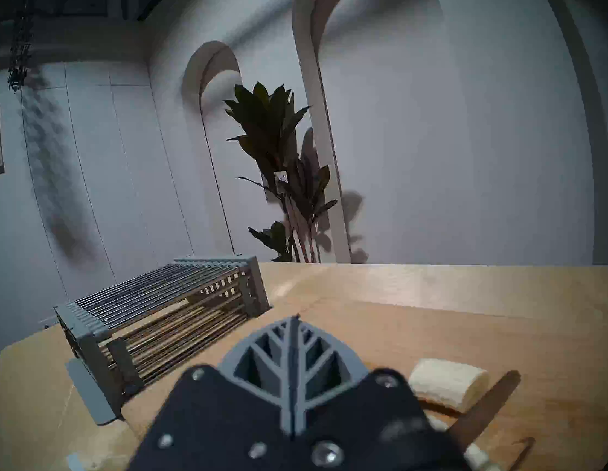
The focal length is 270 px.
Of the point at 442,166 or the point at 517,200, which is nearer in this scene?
the point at 517,200

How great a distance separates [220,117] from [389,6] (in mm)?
1544

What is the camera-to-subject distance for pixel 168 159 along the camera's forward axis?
251.8 centimetres

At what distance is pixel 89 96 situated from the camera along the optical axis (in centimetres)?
195.5

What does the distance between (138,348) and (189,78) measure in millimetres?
2579

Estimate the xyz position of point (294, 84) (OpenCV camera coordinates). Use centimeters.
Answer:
(-4.9, -88.9, 153.8)

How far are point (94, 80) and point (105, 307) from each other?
2752 mm

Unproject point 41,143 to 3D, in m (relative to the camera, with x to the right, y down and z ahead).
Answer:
(-2.035, -0.748, 1.663)

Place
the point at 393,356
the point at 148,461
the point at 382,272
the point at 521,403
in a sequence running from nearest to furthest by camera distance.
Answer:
the point at 148,461 < the point at 521,403 < the point at 393,356 < the point at 382,272

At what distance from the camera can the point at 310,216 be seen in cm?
162.4

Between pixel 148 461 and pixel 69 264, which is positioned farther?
pixel 69 264

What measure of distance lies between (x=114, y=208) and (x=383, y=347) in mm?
2543

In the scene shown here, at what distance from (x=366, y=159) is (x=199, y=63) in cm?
168.3

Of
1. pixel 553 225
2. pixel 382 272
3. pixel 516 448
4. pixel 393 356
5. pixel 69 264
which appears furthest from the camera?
pixel 69 264

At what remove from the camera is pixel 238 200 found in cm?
236.4

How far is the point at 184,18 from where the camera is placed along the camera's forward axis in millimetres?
1947

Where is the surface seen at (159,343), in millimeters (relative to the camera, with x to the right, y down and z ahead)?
(-150, 112, 257)

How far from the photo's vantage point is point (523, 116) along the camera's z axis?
3.165 ft

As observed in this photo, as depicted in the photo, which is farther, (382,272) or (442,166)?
(442,166)

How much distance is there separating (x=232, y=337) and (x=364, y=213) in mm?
1506

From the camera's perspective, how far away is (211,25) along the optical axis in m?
1.797

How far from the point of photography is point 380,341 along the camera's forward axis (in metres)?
0.237

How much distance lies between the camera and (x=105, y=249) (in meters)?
2.027
